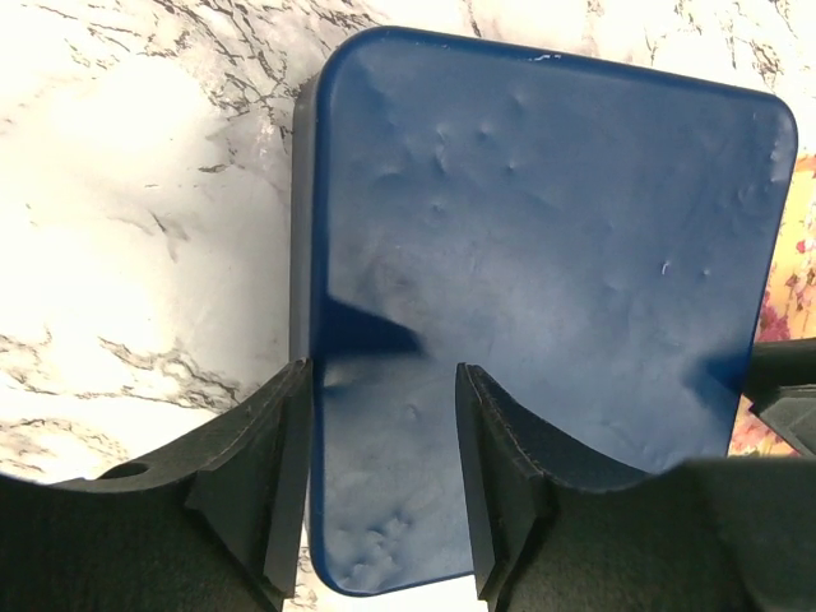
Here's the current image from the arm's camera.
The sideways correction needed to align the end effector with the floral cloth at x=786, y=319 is 25 centimeters to the right.
